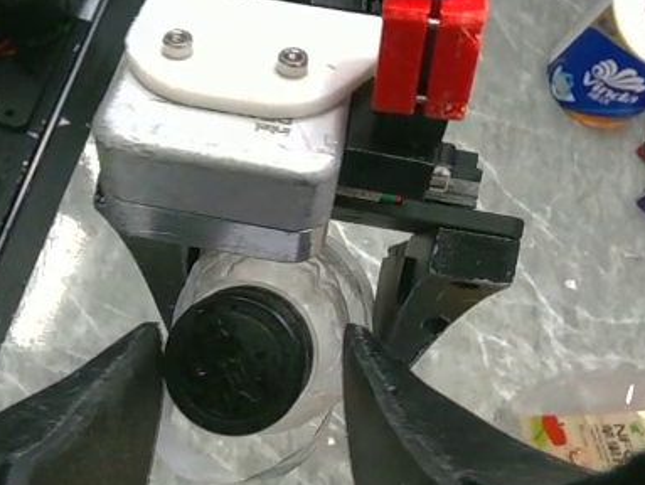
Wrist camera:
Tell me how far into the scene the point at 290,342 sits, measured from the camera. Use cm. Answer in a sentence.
From where the picture was taken, the point at 290,342 is about 13.6 cm away.
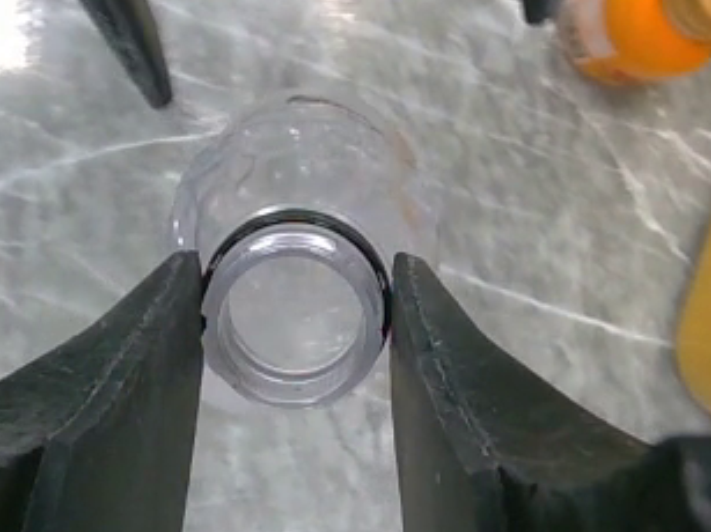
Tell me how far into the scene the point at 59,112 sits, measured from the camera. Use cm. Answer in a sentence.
From where the picture was taken, the point at 59,112 is about 44.0 cm away.
